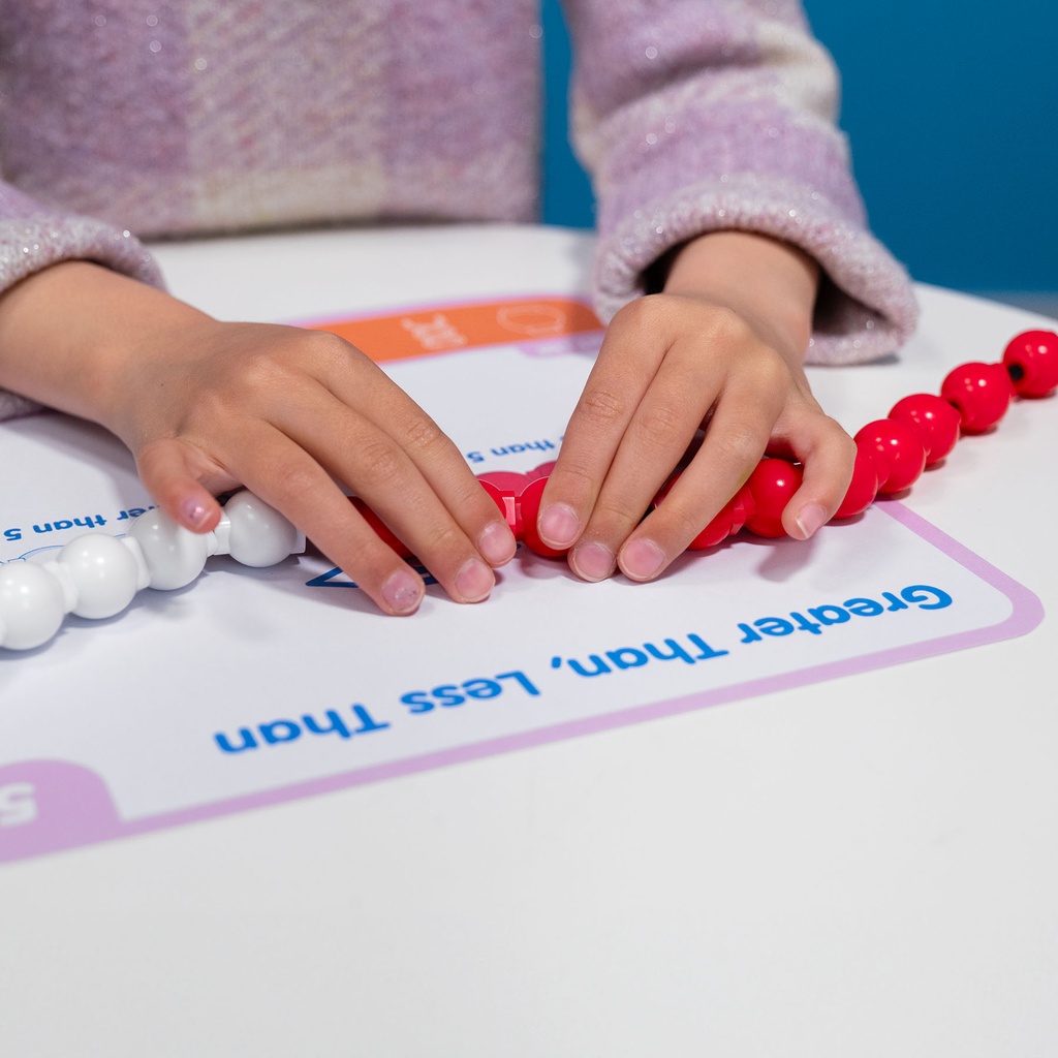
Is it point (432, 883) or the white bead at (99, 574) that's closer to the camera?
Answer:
Point (432, 883)
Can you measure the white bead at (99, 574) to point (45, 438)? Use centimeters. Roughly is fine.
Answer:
12 cm
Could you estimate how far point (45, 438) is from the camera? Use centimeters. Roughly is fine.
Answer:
58 cm
